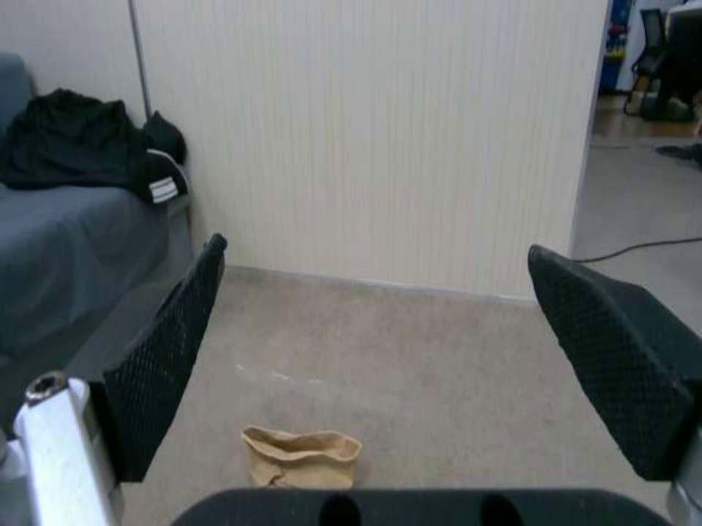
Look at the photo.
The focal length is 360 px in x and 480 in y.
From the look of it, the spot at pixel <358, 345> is 926 mm from the camera.
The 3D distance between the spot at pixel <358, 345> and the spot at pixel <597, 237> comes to 1135 mm.
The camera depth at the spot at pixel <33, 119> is 1084 mm.
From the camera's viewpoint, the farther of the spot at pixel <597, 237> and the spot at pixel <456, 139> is the spot at pixel <597, 237>.
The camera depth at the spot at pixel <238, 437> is 700 mm.
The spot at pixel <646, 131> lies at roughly 3298 mm from the camera.
